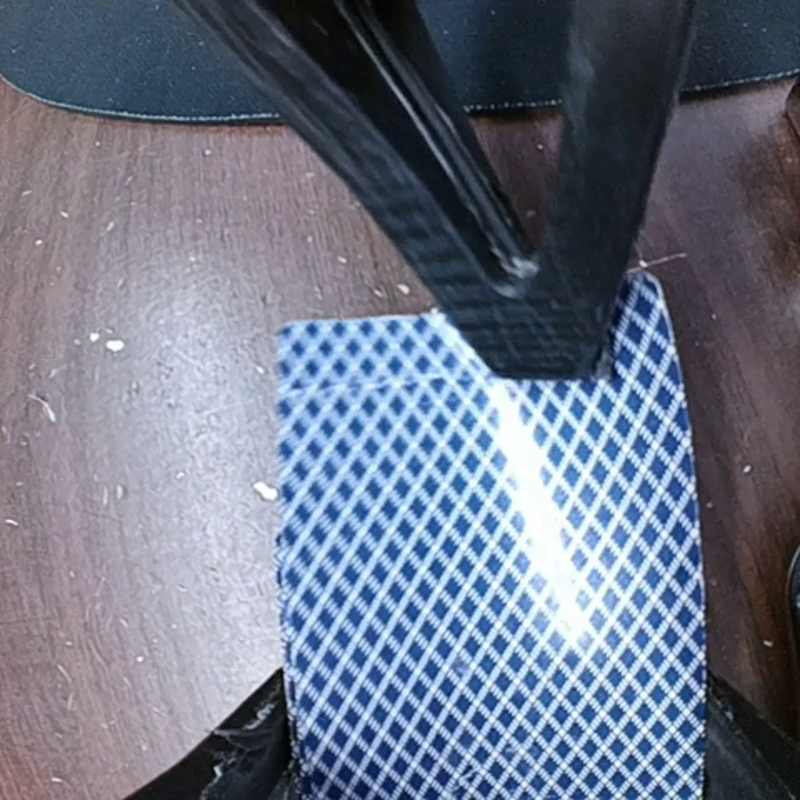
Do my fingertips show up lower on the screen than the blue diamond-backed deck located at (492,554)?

yes

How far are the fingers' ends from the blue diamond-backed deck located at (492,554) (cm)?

3.6 cm

